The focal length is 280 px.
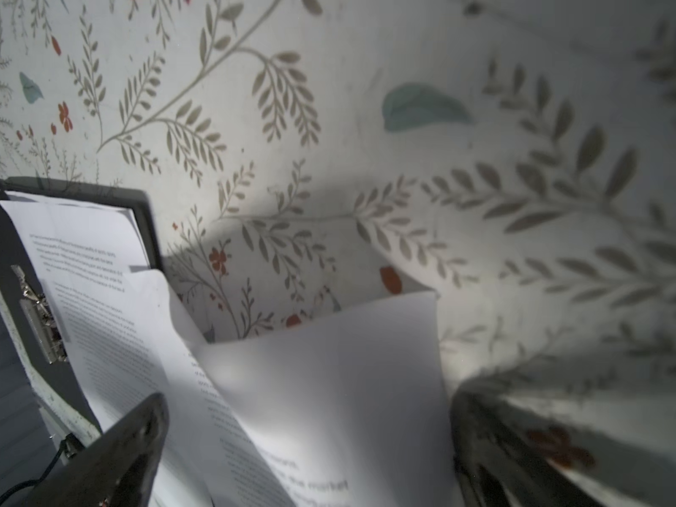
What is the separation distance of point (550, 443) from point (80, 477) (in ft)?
0.394

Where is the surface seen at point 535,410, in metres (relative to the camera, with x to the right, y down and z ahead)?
(0.056, 0.042, 0.088)

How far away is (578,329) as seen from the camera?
0.077 metres

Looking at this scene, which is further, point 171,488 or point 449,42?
point 171,488

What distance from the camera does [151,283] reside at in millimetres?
164

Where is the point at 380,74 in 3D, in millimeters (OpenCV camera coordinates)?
(11, -46, 78)

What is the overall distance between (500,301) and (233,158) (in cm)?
10.3

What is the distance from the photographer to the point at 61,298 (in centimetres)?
25.2

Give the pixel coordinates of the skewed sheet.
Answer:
(336, 373)

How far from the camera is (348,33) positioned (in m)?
0.078

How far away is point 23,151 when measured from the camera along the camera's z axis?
20.8cm

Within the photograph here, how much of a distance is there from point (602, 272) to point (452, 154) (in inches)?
1.65

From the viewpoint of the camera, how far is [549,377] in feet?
0.275

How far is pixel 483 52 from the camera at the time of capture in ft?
0.222

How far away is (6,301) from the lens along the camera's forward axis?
1.338ft

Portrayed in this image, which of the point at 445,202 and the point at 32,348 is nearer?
the point at 445,202

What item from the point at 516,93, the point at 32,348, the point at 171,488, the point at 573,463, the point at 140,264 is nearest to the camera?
the point at 516,93

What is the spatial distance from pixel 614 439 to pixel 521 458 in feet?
0.094
